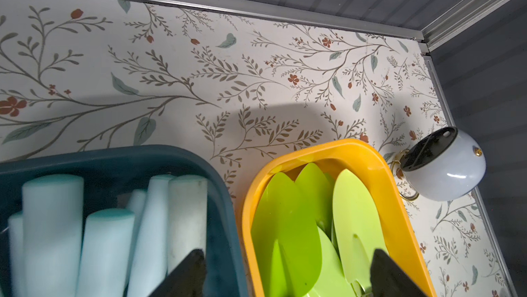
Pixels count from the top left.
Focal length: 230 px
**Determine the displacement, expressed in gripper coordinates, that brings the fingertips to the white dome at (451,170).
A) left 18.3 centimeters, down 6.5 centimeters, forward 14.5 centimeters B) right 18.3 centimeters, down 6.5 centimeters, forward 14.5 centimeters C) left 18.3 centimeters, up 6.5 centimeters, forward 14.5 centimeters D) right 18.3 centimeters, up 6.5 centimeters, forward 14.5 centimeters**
B)

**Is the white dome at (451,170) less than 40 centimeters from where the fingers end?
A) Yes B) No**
A)

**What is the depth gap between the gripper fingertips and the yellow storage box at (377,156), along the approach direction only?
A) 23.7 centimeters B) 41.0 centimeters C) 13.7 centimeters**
C)

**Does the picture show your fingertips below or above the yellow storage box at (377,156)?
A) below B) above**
A)

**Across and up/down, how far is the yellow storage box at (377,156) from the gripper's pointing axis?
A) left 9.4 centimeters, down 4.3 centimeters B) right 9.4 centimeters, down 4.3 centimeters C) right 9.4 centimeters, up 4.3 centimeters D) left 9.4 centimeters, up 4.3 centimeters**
B)

